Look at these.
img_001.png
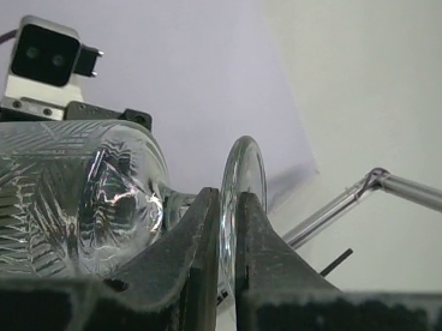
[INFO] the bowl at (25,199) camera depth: 0.154 meters.
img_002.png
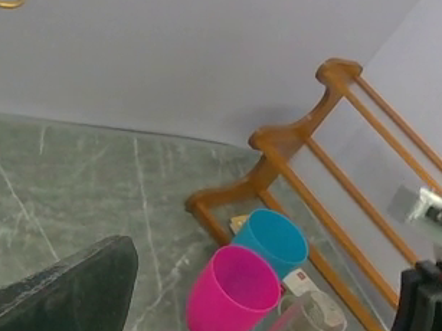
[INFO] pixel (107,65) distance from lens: 0.863 meters.
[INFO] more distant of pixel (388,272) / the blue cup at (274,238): Pixel (388,272).
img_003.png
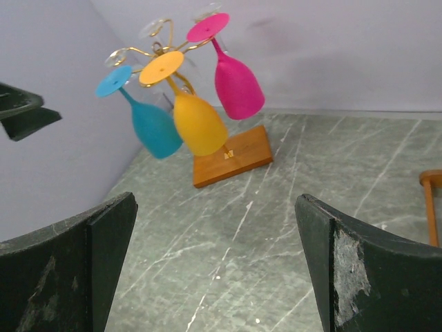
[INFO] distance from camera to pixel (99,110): 0.837 meters.
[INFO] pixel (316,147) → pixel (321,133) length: 0.042 meters.
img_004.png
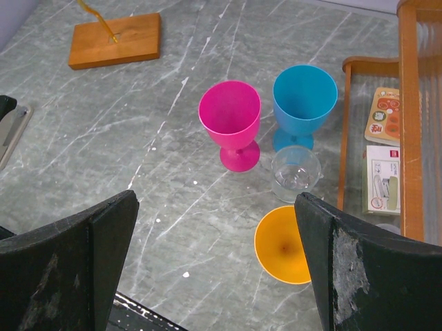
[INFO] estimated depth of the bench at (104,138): 0.559 meters.
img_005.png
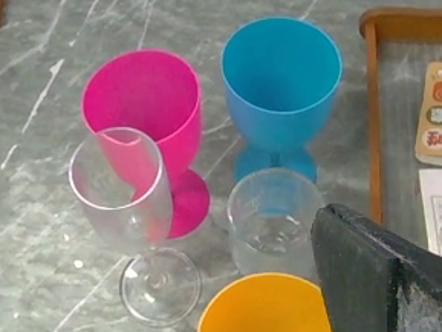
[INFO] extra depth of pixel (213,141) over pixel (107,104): 0.146 meters.
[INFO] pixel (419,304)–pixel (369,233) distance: 0.027 meters.
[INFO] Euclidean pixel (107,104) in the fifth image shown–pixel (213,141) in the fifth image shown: 0.166 meters.
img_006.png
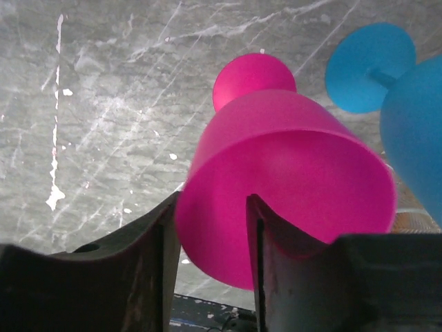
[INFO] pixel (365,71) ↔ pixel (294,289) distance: 0.222 meters.
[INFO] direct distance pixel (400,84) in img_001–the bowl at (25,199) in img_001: 1.110 meters.
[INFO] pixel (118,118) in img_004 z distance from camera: 0.570 meters.
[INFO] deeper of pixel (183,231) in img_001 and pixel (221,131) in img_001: Pixel (221,131) in img_001.
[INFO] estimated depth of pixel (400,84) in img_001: 1.121 meters.
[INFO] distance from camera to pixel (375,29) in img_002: 1.023 meters.
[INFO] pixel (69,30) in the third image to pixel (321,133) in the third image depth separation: 0.099 meters.
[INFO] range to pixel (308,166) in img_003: 0.601 meters.
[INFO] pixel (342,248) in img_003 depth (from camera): 0.095 meters.
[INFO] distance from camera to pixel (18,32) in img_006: 0.219 meters.
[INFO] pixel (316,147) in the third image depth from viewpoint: 0.623 meters.
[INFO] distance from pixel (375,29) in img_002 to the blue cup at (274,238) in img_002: 0.517 meters.
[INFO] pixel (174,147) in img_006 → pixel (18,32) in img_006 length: 0.158 meters.
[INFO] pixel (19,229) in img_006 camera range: 0.333 meters.
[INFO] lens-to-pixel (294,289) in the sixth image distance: 0.063 meters.
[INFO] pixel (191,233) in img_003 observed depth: 0.630 meters.
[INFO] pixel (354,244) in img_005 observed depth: 0.128 meters.
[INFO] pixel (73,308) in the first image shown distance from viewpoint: 0.034 meters.
